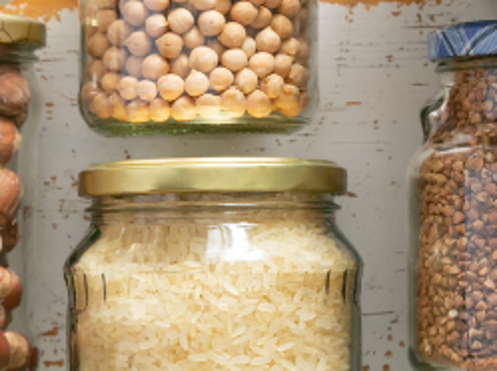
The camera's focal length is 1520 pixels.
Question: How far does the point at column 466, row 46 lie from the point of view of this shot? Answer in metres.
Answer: 0.487 m.

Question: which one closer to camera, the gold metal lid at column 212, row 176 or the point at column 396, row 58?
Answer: The gold metal lid at column 212, row 176.

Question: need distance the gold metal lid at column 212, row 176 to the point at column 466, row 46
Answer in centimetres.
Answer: 9.1 cm.

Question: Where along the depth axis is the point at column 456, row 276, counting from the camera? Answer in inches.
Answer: 19.1 in.

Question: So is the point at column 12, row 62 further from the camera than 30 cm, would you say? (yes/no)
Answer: Yes.

